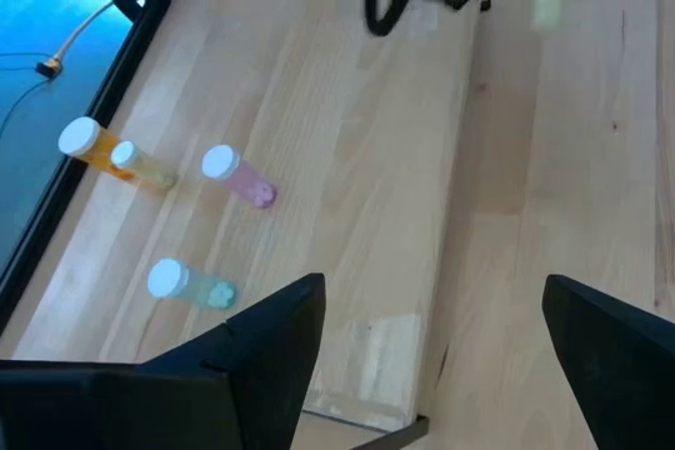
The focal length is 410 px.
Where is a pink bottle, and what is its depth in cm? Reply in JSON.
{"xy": [226, 169], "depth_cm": 29.1}
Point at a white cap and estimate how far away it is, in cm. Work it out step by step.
Location: (83, 130)
Edge pixels: (64, 152), (94, 121)
Apparent size = sqrt((94 - 64)^2 + (152 - 121)^2) = 43 px
Actual size: about 4.4 cm
Distance from the camera = focal length * actual size / apparent size = 410 * 4.4 / 43 = 42.0 cm
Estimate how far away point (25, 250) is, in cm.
45.9
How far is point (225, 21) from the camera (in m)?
0.532
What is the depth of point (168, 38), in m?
0.554
